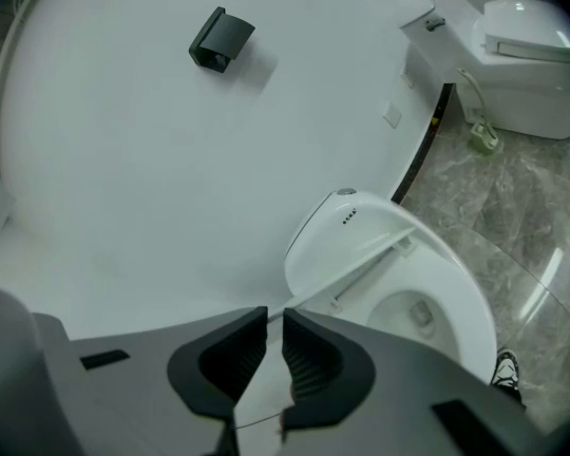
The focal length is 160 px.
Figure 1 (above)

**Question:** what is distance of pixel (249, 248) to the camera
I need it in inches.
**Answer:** 28.4

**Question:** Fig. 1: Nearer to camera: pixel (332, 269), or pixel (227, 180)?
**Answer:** pixel (332, 269)

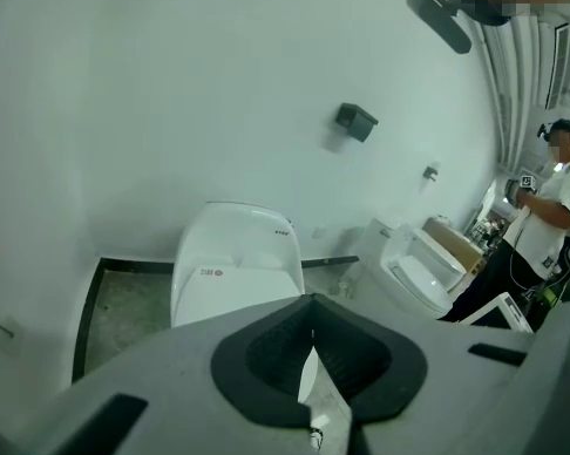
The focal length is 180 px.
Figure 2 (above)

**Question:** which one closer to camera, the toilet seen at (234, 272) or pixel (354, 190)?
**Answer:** toilet seen at (234, 272)

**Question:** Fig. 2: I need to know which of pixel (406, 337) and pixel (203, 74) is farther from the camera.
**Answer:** pixel (203, 74)

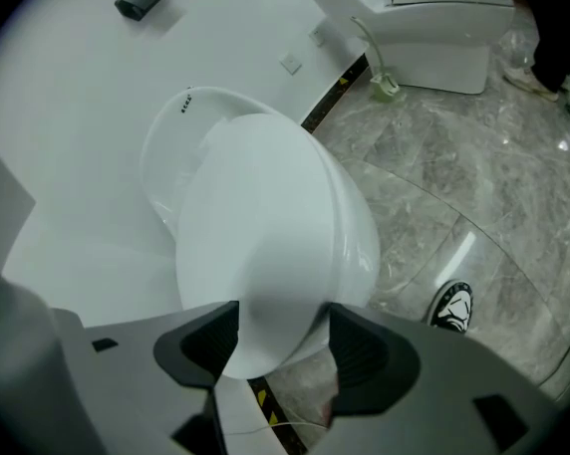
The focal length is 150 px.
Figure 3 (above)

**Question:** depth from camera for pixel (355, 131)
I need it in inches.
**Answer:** 23.9

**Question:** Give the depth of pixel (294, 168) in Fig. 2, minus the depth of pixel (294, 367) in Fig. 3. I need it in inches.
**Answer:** 13.5

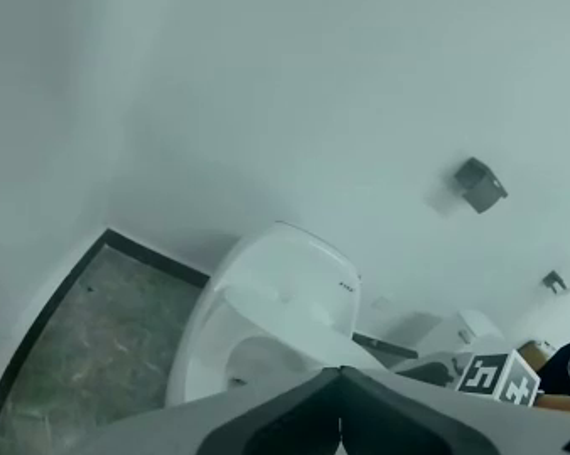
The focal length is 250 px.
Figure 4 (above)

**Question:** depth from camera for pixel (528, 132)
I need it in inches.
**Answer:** 26.7

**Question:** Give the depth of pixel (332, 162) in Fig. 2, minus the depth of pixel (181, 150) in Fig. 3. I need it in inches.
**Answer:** 21.1

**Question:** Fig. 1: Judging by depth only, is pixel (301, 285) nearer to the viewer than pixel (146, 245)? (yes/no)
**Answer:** Yes.

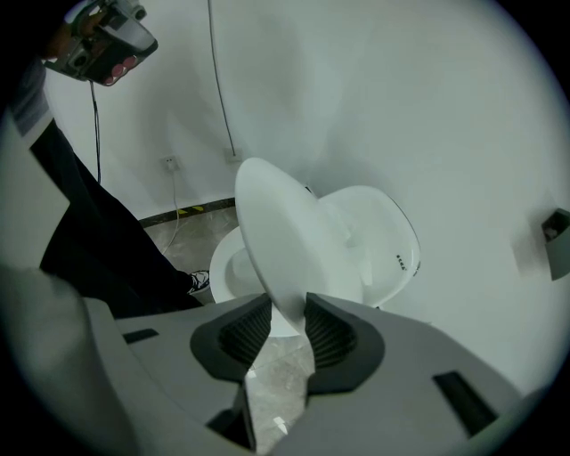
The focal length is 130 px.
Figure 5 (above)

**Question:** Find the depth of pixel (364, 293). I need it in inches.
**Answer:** 14.1

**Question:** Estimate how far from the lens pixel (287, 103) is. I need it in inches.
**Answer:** 20.8

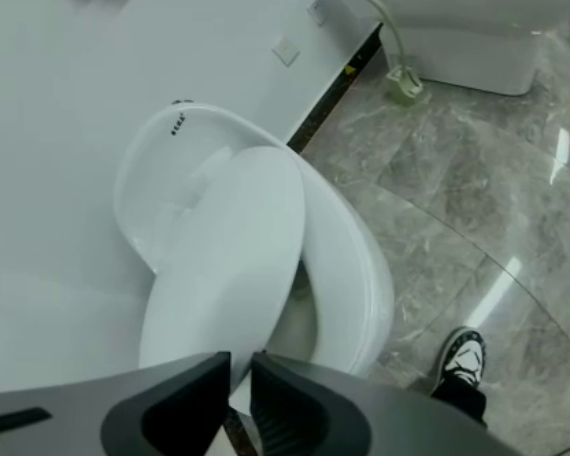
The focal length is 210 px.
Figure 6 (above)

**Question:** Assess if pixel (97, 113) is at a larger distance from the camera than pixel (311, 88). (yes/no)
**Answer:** No.

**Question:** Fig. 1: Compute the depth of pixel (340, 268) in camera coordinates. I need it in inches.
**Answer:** 17.9

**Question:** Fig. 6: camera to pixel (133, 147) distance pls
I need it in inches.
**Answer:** 14.3

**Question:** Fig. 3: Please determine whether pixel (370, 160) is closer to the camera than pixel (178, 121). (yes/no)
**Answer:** No.

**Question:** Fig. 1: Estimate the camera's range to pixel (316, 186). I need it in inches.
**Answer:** 25.7

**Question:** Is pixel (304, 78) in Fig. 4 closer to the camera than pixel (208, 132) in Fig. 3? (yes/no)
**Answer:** No.

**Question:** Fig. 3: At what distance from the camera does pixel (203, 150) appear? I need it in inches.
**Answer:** 13.7

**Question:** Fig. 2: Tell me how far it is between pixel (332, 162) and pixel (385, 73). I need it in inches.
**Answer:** 22.4

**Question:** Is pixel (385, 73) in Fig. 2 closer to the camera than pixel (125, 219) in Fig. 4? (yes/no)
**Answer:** Yes.

